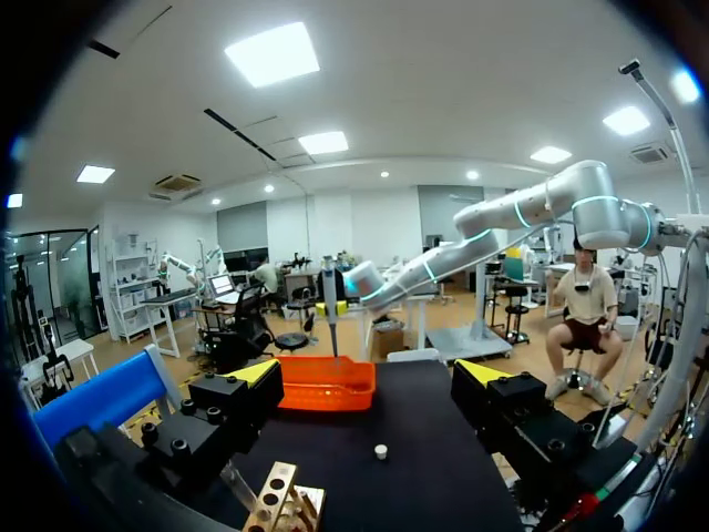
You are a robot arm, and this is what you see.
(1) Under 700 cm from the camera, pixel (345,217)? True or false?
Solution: true
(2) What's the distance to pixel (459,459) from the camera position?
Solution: 32 cm
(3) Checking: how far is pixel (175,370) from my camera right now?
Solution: 185 cm
